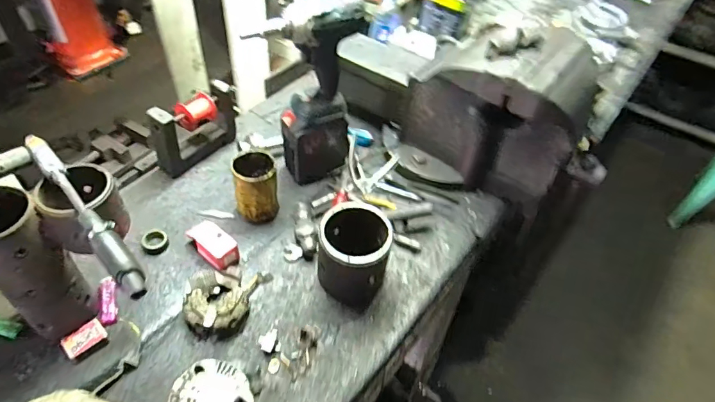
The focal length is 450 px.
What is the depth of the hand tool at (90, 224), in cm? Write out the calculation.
Edge pixels: (31, 136), (142, 296)
Real span parallel to the image plane ≈ 21.9 cm
Span in pixels = √((142 − 31)² + (296 − 136)²) = 195 px
Distance from the camera = focal length × real span / span in pixels = 450 × 21.9 / 195 = 50.5 cm
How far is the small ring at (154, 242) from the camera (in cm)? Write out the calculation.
Edge pixels: (140, 242), (169, 242)
Real span parallel to the image plane ≈ 5.0 cm
Span in pixels = 169 − 140 = 29 px
Distance from the camera = focal length × real span / span in pixels = 450 × 5.0 / 29 = 77.6 cm
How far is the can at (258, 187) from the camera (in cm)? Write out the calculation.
Edge pixels: (251, 150), (260, 224)
Real span parallel to the image plane ≈ 13.1 cm
Span in pixels = √((260 − 251)² + (224 − 150)²) = 75 px
Distance from the camera = focal length × real span / span in pixels = 450 × 13.1 / 75 = 78.6 cm
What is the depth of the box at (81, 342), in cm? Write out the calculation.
Edge pixels: (63, 353), (105, 327)
Real span parallel to the image plane ≈ 7.1 cm
Span in pixels = √((105 − 63)² + (353 − 327)²) = 49 px
Distance from the camera = focal length × real span / span in pixels = 450 × 7.1 / 49 = 65.2 cm
